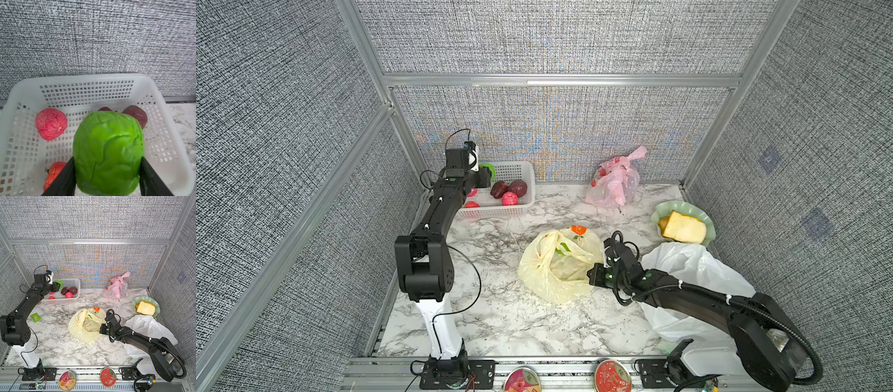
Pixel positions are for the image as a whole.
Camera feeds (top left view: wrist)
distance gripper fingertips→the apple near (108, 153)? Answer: 26 mm
